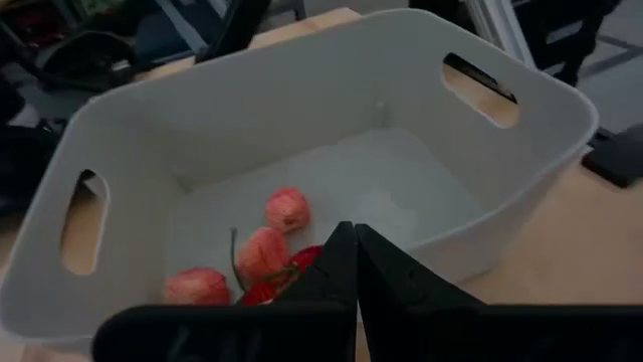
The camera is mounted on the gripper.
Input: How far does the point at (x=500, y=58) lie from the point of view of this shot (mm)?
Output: 149 mm.
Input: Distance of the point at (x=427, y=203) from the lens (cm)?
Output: 19.6 cm.
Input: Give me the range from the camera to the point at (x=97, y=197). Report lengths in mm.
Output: 246 mm.
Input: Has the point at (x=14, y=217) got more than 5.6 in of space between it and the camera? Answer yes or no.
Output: Yes.
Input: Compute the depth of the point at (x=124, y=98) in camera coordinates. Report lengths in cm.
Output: 18.0 cm.
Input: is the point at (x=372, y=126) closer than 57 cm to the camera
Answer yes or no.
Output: Yes.
